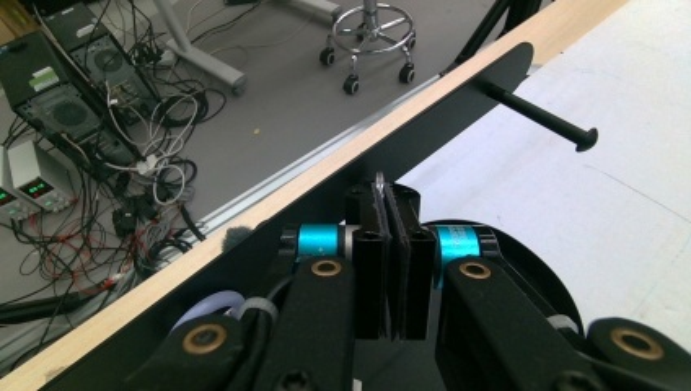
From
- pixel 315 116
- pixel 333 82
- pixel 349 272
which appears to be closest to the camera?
pixel 349 272

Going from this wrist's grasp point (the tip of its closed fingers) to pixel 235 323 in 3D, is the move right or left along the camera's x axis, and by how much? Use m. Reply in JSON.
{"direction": "left", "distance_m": 0.028}

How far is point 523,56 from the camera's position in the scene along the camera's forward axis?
5.49 inches

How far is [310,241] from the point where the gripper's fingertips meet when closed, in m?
0.034

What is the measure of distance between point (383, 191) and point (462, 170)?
26.7cm

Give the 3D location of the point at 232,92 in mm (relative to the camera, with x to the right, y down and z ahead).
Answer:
(-472, -430, 1465)

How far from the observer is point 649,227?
0.959 ft

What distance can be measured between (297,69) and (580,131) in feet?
5.017

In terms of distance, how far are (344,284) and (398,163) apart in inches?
2.77

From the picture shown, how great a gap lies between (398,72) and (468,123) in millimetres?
1393

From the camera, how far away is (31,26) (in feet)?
5.597

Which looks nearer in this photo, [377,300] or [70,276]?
[377,300]

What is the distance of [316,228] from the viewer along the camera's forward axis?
0.087m

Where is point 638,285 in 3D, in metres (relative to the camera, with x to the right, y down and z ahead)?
(0.223, 0.069, 0.268)

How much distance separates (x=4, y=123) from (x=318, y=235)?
204.9 centimetres

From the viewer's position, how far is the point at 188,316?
9.0cm

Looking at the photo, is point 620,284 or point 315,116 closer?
point 620,284

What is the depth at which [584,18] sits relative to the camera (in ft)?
1.576

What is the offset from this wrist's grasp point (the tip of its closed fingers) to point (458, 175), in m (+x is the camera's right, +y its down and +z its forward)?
(0.099, -0.027, 0.227)

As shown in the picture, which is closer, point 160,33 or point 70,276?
point 70,276

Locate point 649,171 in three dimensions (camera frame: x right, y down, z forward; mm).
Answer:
(278, -22, 321)

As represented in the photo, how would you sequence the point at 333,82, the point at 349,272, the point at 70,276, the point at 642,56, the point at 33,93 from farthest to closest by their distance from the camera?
the point at 333,82 > the point at 70,276 > the point at 33,93 > the point at 642,56 > the point at 349,272

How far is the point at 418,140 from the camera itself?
0.127 metres

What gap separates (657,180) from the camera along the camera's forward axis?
12.43 inches

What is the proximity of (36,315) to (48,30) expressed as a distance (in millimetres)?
949

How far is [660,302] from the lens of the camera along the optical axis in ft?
0.853

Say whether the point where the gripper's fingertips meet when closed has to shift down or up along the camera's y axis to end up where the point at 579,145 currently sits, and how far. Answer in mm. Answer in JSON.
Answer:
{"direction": "up", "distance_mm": 24}
